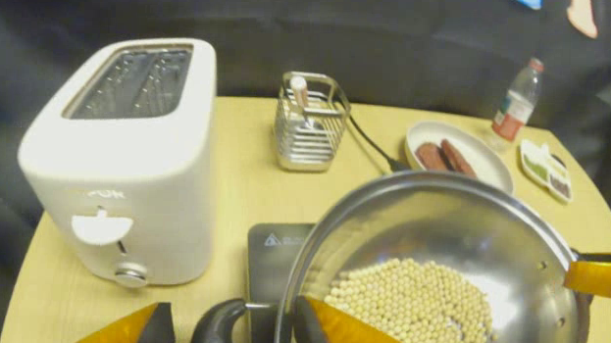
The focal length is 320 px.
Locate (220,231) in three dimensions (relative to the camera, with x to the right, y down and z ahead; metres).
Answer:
(-0.087, 0.072, 0.314)

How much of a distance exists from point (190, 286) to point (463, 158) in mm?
461

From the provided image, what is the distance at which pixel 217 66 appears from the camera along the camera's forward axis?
0.478 metres

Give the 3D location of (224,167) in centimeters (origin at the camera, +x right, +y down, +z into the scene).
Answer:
(-10.3, -0.6, 39.0)

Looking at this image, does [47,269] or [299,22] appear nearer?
[47,269]

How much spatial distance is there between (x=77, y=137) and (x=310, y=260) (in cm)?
16.0

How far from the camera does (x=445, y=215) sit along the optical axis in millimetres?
273

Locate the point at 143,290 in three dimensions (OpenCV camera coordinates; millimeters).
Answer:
(-140, 126, 238)

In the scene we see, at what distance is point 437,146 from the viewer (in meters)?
0.512

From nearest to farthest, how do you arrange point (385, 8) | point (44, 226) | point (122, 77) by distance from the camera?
point (122, 77) → point (44, 226) → point (385, 8)

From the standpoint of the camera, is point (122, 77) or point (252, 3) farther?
point (252, 3)

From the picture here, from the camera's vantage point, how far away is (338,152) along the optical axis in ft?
1.546

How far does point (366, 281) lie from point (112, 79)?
0.918ft

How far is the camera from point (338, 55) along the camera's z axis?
51.8 centimetres

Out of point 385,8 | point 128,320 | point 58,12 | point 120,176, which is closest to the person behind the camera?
point 128,320

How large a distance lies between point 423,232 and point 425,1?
1.503 feet

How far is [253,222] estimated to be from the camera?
334 mm

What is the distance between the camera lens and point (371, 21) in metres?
0.479

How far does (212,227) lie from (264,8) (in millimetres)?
378

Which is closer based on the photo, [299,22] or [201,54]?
[201,54]

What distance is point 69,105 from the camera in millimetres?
163

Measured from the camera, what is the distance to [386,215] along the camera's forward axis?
0.252 meters

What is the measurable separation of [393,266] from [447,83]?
1.699 feet
